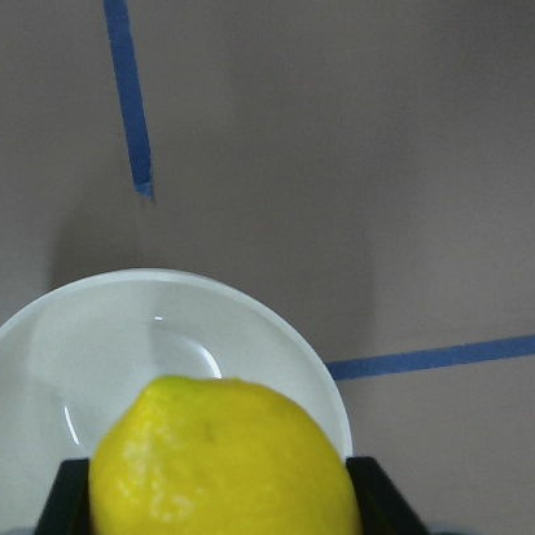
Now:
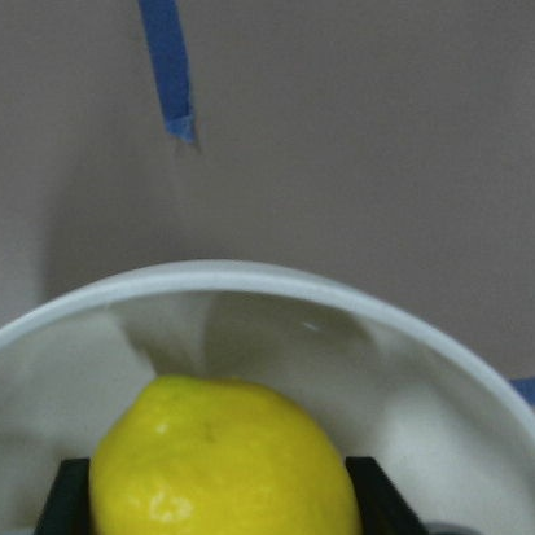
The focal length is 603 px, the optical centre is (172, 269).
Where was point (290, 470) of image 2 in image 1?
moved
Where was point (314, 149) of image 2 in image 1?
[225, 207]
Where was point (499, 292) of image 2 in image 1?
[338, 302]
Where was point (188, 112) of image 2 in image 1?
[149, 180]
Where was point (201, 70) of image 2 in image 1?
[158, 155]
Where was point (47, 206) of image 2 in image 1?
[55, 233]
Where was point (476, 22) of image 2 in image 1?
[321, 139]
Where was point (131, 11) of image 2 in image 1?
[117, 117]
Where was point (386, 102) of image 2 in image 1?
[269, 182]
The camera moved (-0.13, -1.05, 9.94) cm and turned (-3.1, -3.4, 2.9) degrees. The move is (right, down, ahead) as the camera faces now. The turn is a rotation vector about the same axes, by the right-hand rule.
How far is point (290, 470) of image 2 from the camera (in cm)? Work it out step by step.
Match in image 1: it moved, so can't triangulate
Depth by eye ≈ 13.4 cm
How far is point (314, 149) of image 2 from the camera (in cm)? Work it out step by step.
Match in image 1: (225, 207)
Lens distortion: small
With the camera's turn undone = (225, 207) rotated by (3.1, 3.4, -2.9) degrees = (258, 170)
Shift in x = 258 - 314 = -56 px
Pixels from centre = 258 - 172 = 86 px
Depth = (focal length * move right - pixels from centre * move ahead) / shift = (603 * (-0.13) - 86 * 9.94) / (-56) = (-78.39 - 854.84) / (-56) = -933.23 / (-56) = 16.7 cm
